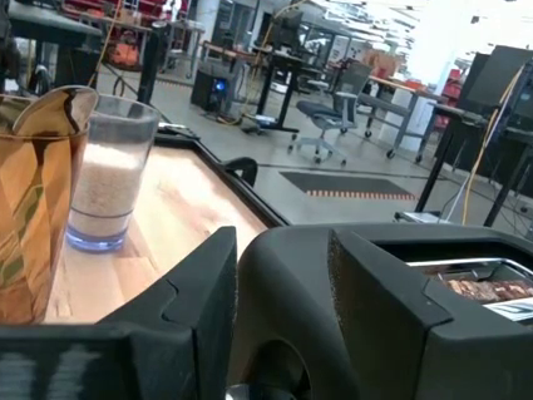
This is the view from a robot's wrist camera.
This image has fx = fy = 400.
1. Viewing the camera frame correctly, on which side of the gripper is the metal spoon located at (54, 109), right or left?
left
2. If the gripper and the metal spoon located at (54, 109) were listed in the camera's left-to-right order, would the metal spoon located at (54, 109) come last?
no
